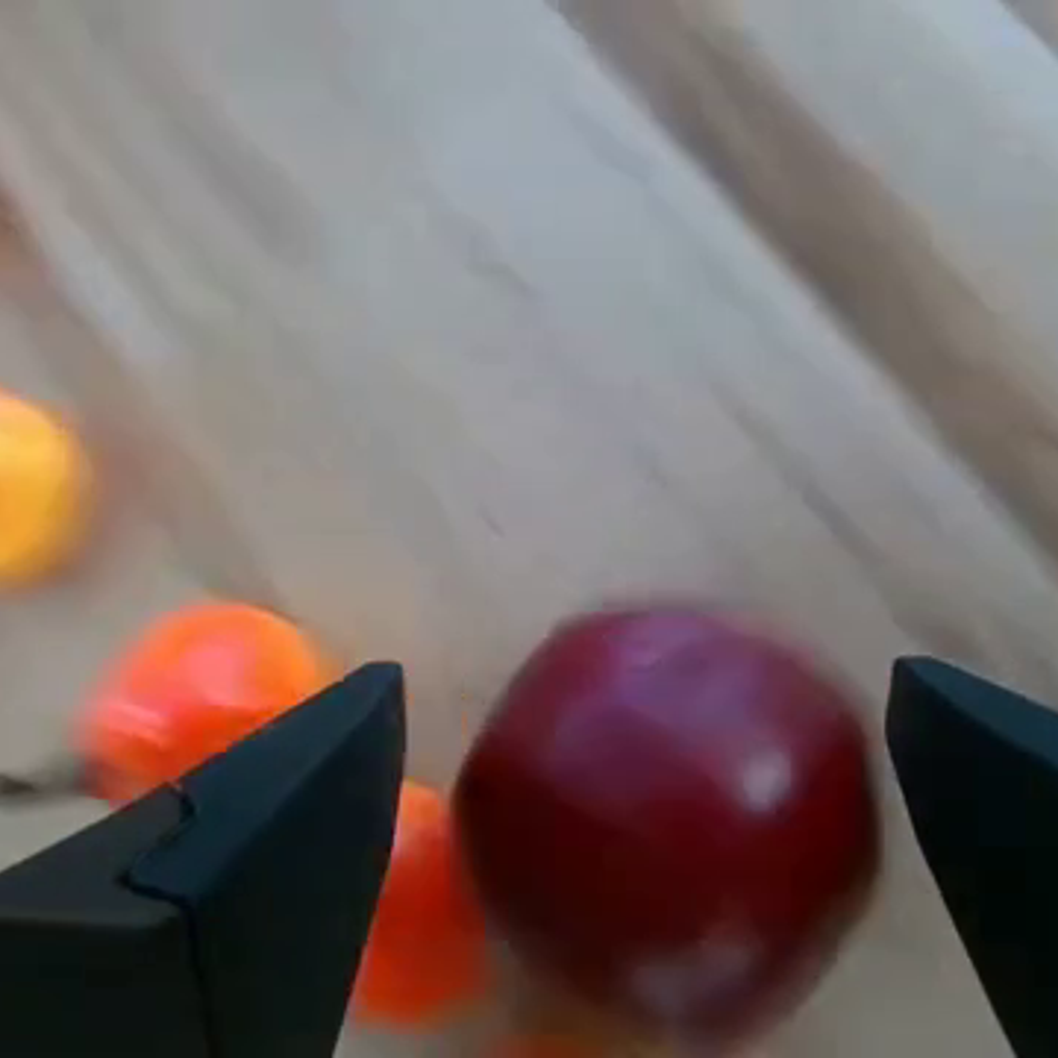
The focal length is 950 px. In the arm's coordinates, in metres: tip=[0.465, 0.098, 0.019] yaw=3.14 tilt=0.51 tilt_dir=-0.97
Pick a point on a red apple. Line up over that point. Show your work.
Red apple: at (665, 809)
Going straight down, the gripper lands at: (667, 691)
Gap right in the image ≈ 0.003 m
Gap up in the image ≈ -0.011 m
Image right, in the arm's axes = (cos(yaw), sin(yaw)) = (cos(3.14), sin(3.14)) = (-1.000, 0.002)
Image up, in the arm's axes = (-sin(yaw), cos(yaw)) = (-0.002, -1.000)
Move = gap right × image right + gap up × image up = 0.003 × (-1.000, 0.002) + (-0.011) × (-0.002, -1.000) = (-0.003, 0.011) m
New position = tip + move = (0.465, 0.098) + (-0.003, 0.011) = (0.462, 0.109) m
Length of the move = √((-0.003)² + 0.011²) = 0.011 m
Lined up to begin with (within 0.02 m)? 0.011 < 0.02, so yes
